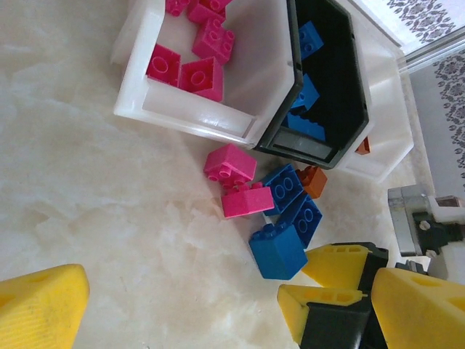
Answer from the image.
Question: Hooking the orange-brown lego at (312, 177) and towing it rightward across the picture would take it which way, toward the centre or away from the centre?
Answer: away from the centre

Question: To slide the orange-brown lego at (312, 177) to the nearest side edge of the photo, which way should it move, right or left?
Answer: right

